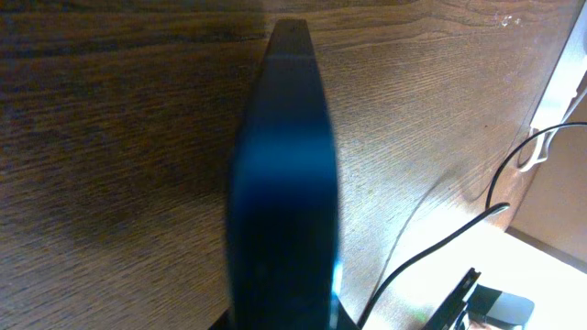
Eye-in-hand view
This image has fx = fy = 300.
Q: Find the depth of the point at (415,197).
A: 22.1cm
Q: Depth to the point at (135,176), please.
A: 7.7cm
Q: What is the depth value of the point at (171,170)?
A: 8.3cm
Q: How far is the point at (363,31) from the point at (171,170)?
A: 8.7cm
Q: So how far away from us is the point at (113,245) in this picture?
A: 8.0cm
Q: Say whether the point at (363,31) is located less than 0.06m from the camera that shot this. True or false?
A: false
